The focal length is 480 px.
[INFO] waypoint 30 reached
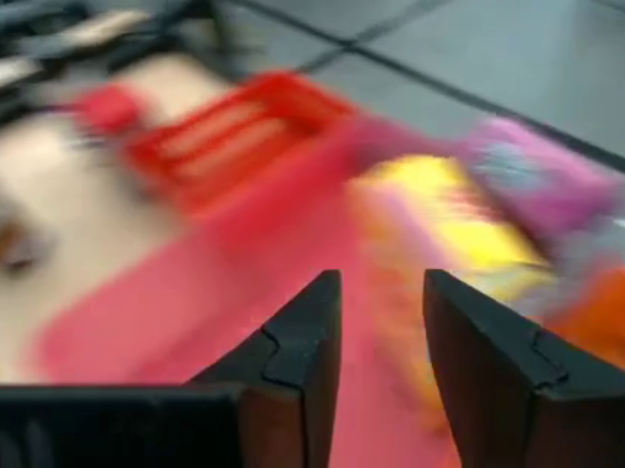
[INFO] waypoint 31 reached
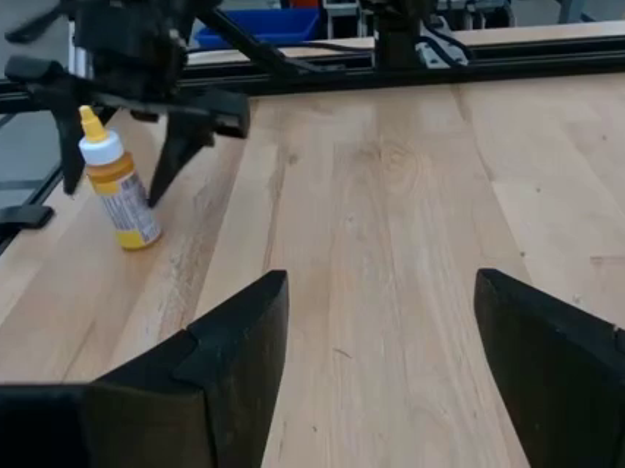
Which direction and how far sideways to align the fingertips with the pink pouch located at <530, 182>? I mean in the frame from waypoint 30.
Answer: 6.8 cm to the right
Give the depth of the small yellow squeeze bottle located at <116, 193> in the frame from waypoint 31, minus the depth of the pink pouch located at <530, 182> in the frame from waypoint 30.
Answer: 15.9 cm
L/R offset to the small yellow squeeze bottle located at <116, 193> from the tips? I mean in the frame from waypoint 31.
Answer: 17.4 cm to the left
